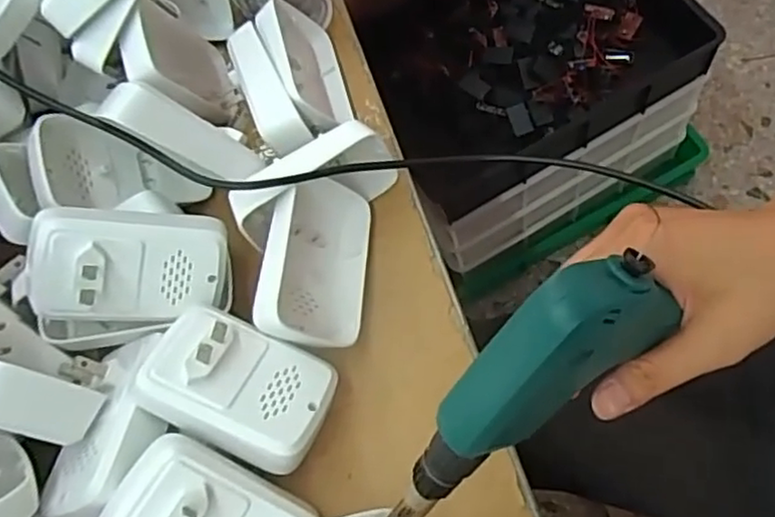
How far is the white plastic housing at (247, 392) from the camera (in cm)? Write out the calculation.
Endpoints: (154, 346), (320, 429)
True span ≈ 9.5 cm
Span in the image = √((320 - 154)² + (429 - 346)²) = 186 px
Focal length ≈ 660 px
Distance from the camera = focal length × true span / span in the image = 660 × 9.5 / 186 = 33.7 cm
